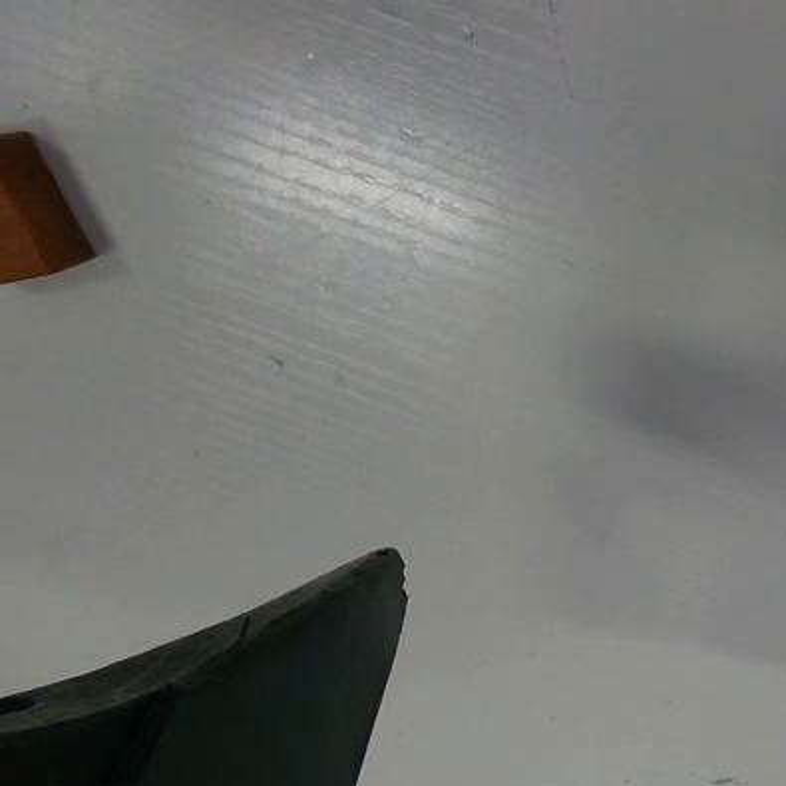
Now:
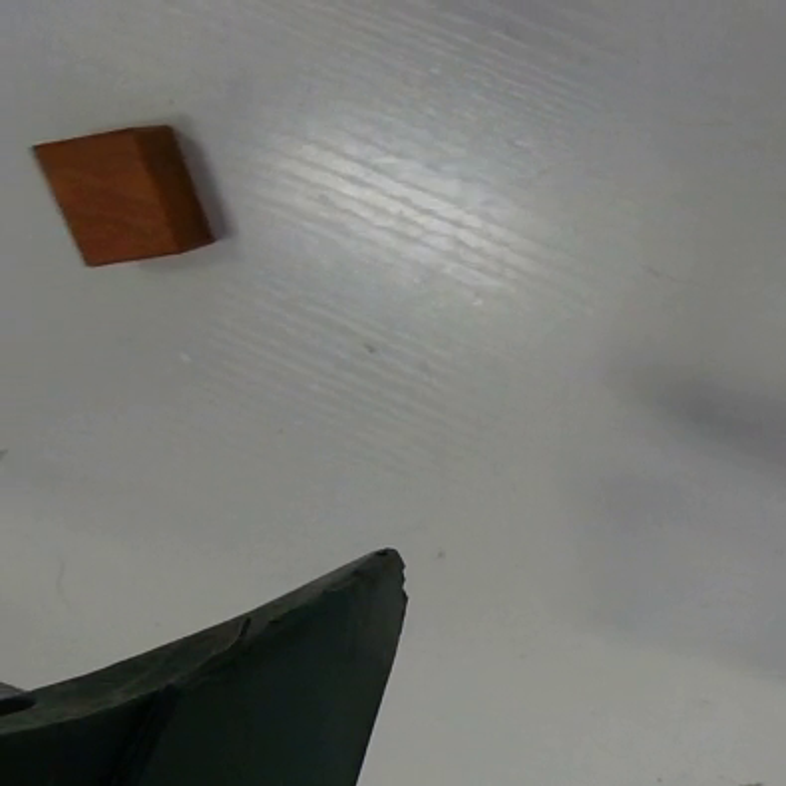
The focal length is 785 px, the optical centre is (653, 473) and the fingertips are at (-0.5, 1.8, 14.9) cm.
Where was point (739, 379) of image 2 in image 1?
[677, 371]
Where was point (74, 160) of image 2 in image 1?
out of view
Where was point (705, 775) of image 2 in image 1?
[675, 772]
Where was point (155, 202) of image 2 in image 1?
[17, 219]
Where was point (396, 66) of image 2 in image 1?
[268, 53]
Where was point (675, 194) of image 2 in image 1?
[586, 178]
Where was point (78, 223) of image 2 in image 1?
out of view
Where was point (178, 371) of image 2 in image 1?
[75, 396]
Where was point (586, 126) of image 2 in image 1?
[482, 109]
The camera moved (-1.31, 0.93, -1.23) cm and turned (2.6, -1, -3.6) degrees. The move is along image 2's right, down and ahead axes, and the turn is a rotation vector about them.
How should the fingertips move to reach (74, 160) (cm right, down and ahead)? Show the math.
Same point in image 1: out of view, so can't triangulate
Depth ~ 18.9 cm
Right of the camera ~ -14.1 cm
Down from the camera ~ -7.7 cm
From the fingertips = (right, down, depth) - fingertips = (-14.1, -7.7, 18.9) - (-0.5, 1.8, 14.9) = (-13.6, -9.5, 4.0) cm
Would the fingertips close on that exact spot? no
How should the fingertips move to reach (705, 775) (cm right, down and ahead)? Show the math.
Same point in image 1: (675, 772)
Lens distortion: small
With the camera's turn undone = (675, 772) rotated by (-2.6, 1, 3.6) degrees = (669, 815)
Parallax in y = 815 - 775 = 40 px
Pixels from centre = 815 - 473 = 342 px
Depth = (focal length * move down - pixels from centre * move ahead) / parallax = (785 * 0.93 - 342 * (-1.23)) / 40 = (730.05 - (-420.66)) / 40 = 1150.71 / 40 = 28.8 cm
Right of the camera = (x - centre x) * depth / focal length = (705 - 653) * 28.8 / 785 = 1.9 cm
Down from the camera = (y - centre y) * depth / focal length = (775 - 473) * 28.8 / 785 = 11.1 cm
From the fingertips = (right, down, depth) - fingertips = (1.9, 11.1, 28.8) - (-0.5, 1.8, 14.9) = (2.4, 9.3, 13.9) cm
Would the fingertips close on that exact spot? no
